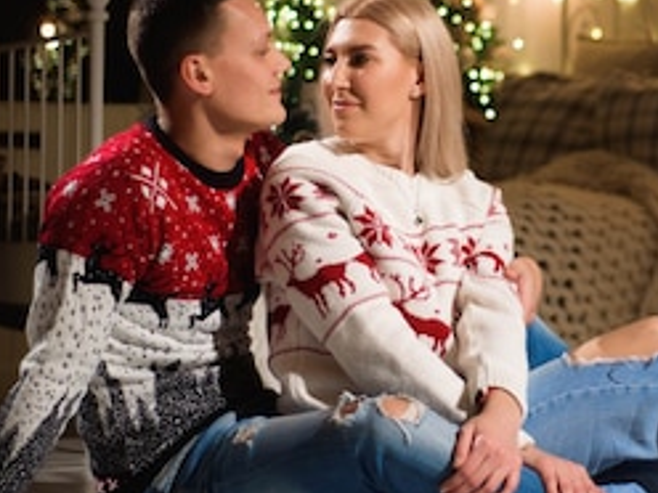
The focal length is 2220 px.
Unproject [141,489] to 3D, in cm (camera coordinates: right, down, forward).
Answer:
(-24, 31, 289)

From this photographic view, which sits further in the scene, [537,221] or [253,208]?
[537,221]

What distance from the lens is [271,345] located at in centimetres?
282

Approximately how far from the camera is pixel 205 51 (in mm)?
2811

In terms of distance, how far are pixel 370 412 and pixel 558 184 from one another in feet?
10.2

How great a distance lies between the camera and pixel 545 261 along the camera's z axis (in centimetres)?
513

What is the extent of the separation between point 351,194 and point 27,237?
2.92 meters

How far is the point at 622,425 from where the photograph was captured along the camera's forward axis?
2698mm

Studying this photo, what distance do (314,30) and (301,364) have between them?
4.20 metres

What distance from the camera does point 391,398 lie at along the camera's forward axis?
2.59 meters

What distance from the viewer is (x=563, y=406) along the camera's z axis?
2738 millimetres

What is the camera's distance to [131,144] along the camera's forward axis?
110 inches

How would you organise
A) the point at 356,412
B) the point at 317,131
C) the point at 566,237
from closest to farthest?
the point at 356,412 → the point at 566,237 → the point at 317,131

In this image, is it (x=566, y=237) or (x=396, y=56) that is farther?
(x=566, y=237)

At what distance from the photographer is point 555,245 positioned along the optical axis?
5.16 m

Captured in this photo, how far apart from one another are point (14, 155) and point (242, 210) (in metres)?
4.42

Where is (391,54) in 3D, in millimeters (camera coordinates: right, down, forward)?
(78, -243, 2806)

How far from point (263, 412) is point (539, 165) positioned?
10.8 feet

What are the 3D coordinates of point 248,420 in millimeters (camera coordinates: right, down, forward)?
(-99, 214, 2776)

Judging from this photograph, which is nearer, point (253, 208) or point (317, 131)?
point (253, 208)

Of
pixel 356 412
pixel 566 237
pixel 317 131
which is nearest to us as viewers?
pixel 356 412

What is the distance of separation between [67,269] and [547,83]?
374 cm

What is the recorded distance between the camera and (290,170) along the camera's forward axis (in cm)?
275
